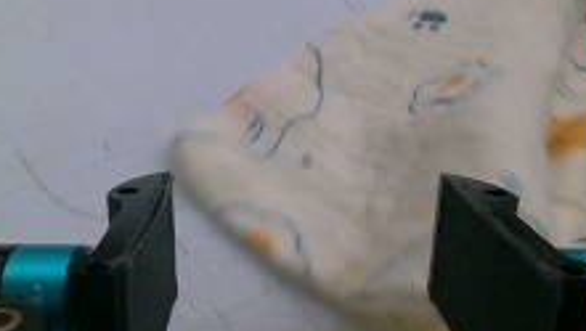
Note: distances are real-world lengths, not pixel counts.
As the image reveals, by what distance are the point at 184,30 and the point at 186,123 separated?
0.155ft

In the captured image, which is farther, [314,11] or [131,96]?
[314,11]

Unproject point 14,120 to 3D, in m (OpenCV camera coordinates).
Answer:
(-0.082, -0.013, 0.163)

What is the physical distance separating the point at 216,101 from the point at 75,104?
0.04m

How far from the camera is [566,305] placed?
0.233 ft

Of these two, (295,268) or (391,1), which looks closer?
(295,268)

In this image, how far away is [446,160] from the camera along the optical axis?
17.8 centimetres

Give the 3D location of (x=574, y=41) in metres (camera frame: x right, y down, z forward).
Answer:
(0.120, -0.053, 0.259)

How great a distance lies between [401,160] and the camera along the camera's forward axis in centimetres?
18.3

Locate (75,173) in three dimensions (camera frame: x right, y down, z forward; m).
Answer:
(-0.061, 0.002, 0.157)

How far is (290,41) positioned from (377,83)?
3.8 centimetres

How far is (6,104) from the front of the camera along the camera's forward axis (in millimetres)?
167

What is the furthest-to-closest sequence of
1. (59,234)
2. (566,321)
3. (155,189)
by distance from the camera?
1. (59,234)
2. (155,189)
3. (566,321)

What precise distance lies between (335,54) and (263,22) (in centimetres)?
3.2

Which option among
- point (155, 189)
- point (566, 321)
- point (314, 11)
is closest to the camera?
point (566, 321)

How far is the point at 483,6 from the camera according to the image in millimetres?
249

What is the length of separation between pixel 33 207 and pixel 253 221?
0.193 ft

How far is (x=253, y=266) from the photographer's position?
151 mm

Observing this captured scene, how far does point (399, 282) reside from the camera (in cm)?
14.6

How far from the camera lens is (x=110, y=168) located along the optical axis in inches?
6.33

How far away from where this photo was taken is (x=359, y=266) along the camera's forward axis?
15.6 centimetres

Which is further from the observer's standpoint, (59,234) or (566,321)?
(59,234)

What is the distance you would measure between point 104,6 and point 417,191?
0.13 metres
